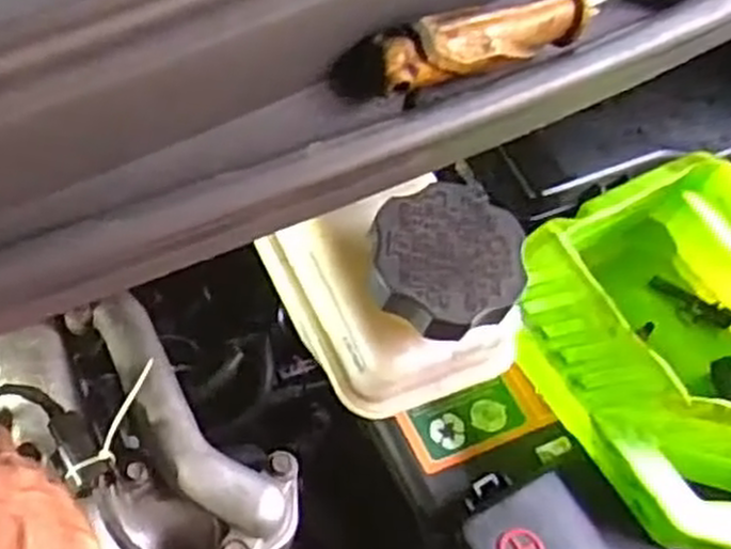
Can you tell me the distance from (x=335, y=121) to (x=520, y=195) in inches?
11.81

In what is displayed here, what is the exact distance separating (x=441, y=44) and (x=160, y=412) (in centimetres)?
28.3

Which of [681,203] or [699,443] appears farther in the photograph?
[681,203]

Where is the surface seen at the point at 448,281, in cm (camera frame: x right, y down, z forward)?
(2.9, 0.3, 32.3)

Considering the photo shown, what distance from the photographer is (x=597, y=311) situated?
0.454m

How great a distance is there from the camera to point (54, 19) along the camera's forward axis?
250mm

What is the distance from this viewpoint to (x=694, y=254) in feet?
1.911

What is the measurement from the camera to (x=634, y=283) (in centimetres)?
57.2

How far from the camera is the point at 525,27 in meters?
0.333

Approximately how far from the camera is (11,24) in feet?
0.802

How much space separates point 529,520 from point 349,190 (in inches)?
8.63

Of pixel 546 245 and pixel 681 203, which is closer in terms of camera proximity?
pixel 546 245

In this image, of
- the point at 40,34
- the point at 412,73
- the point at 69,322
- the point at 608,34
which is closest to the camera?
the point at 40,34

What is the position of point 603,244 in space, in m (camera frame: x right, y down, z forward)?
(0.146, -0.019, 0.579)

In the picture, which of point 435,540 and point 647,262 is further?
point 647,262

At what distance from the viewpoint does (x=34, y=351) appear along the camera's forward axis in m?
0.537

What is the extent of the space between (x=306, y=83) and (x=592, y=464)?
27.0 centimetres

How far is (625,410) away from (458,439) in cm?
9.4

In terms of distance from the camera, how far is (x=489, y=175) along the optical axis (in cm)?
63.1

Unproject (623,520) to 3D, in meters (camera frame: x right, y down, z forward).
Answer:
(0.129, 0.126, 0.468)

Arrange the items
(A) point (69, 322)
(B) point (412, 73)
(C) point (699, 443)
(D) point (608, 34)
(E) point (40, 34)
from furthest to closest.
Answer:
1. (A) point (69, 322)
2. (C) point (699, 443)
3. (D) point (608, 34)
4. (B) point (412, 73)
5. (E) point (40, 34)

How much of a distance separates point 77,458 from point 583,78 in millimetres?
318

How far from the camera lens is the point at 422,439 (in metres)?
0.496
